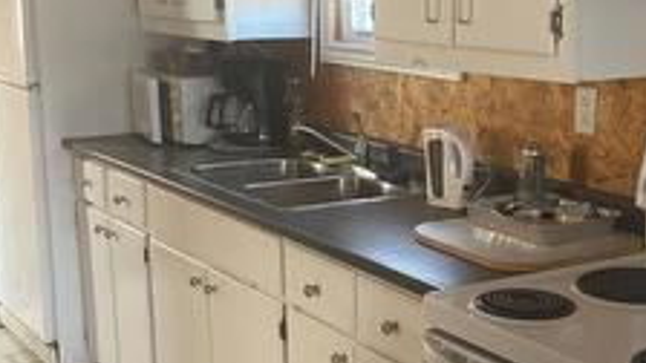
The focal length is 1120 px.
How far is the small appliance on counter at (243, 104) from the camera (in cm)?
405.5
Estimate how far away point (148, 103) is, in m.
4.102
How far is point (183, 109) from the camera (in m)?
3.988
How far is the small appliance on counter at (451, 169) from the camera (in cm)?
294.9
